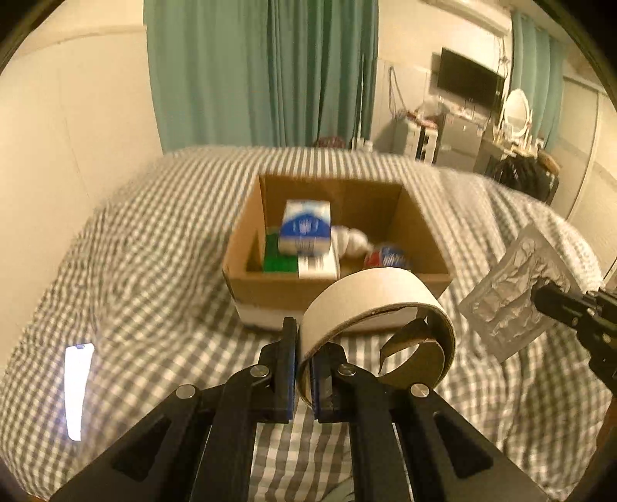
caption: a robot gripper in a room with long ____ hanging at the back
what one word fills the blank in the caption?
curtains
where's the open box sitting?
it's on the bed, on top of the checked cover.
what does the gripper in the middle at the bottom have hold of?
it's got a curled beige strip, like a loop of tape or card, at its fingers.
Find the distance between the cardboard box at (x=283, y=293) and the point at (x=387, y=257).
140 millimetres
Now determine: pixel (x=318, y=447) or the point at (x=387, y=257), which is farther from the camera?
The point at (x=387, y=257)
